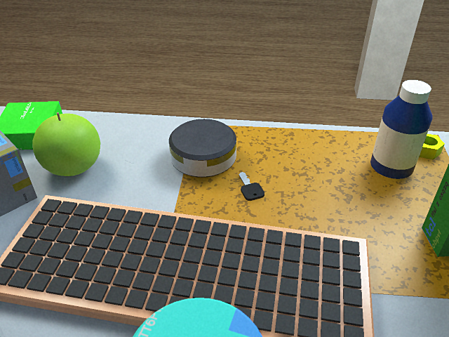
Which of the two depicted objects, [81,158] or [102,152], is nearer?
[81,158]

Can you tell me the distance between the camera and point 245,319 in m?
0.249

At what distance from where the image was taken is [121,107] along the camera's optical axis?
6.946 feet

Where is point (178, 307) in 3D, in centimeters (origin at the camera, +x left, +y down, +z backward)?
(2.7, 8.1, -25.5)

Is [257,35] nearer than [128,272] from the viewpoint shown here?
No

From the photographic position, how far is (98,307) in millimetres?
386

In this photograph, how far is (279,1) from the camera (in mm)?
3193

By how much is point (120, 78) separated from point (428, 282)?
2141 millimetres

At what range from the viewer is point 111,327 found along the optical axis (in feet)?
1.271

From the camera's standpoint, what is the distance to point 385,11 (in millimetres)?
1873

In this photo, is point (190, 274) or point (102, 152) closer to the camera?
point (190, 274)

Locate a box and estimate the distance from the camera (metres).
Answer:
[26, 121], 0.588 metres

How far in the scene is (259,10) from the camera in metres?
3.061

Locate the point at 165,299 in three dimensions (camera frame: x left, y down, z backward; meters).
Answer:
(0.053, 0.117, -0.389)

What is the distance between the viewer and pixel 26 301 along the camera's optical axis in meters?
0.396

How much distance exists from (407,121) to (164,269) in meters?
0.308

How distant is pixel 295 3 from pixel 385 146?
2921 mm

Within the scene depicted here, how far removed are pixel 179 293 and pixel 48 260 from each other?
0.444ft

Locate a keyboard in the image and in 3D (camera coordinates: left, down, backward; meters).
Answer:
(184,263), at (0.039, 0.091, -0.418)
